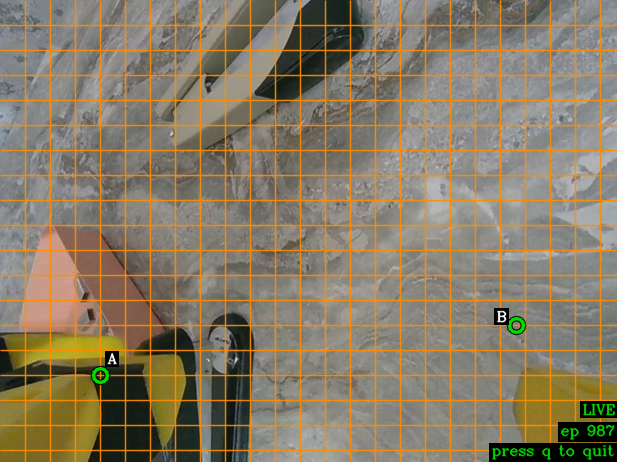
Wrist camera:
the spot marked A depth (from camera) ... 15.4 centimeters
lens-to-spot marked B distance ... 16.3 centimeters
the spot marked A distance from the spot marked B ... 15.7 centimeters
